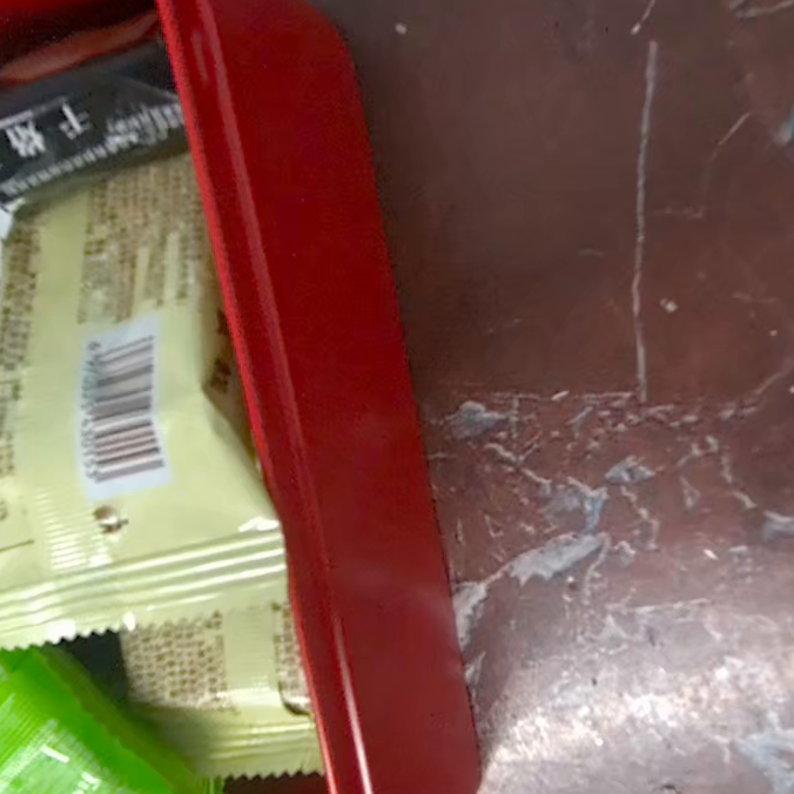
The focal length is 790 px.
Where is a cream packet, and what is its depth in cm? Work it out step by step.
Location: (127, 527)
Edges: (61, 194), (134, 627)
Apparent size = √((134 − 61)² + (627 − 194)²) = 439 px
True size ≈ 7.2 cm
Distance from the camera = focal length × true size ÷ apparent size = 790 × 7.2 ÷ 439 = 13.0 cm
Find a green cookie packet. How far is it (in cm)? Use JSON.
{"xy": [18, 782], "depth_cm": 14.7}
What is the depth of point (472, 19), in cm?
15.3
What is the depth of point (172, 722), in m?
0.159
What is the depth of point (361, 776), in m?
0.129
